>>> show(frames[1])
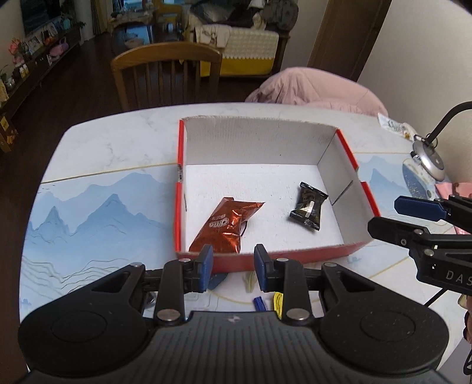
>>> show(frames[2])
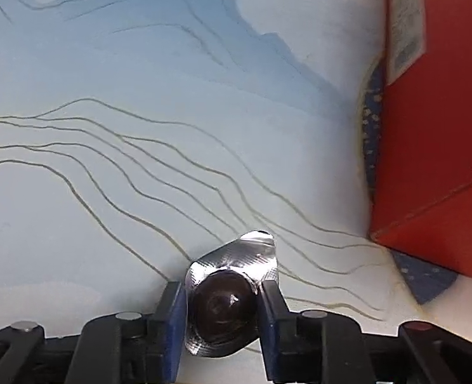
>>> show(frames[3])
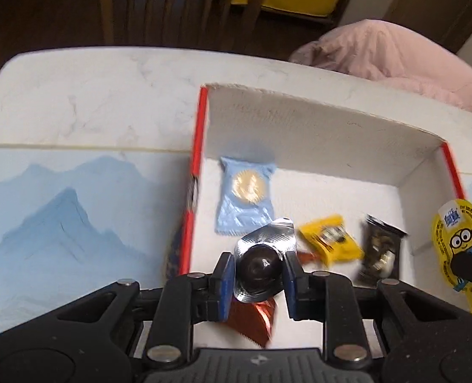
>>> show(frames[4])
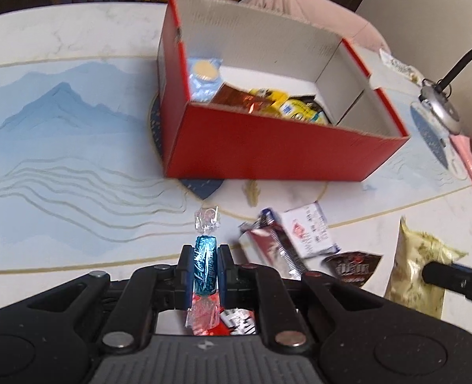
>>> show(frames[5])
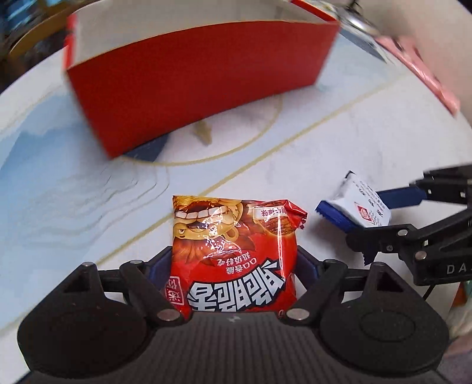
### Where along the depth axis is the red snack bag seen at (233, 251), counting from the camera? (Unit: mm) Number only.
130

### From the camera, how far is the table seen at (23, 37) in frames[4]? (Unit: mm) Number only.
325

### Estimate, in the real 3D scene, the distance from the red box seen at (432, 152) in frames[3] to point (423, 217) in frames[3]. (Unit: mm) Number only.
80

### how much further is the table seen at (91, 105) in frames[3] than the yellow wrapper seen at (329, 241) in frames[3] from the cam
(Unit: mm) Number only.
52

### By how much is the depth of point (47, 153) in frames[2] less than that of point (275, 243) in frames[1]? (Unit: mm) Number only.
147

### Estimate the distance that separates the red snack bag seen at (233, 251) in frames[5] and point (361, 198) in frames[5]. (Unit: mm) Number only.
109

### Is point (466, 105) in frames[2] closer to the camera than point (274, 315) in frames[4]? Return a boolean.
false

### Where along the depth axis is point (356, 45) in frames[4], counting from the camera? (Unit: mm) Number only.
705

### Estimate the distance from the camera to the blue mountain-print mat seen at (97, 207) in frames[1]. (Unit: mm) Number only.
336

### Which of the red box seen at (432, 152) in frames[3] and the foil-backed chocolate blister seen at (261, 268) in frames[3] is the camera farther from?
red box

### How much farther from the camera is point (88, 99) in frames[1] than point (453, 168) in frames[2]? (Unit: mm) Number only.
1482

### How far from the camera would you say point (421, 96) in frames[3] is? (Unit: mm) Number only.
535

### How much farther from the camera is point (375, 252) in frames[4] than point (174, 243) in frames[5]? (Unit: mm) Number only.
215

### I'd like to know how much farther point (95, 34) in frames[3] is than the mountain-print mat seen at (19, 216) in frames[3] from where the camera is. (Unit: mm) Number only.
1238

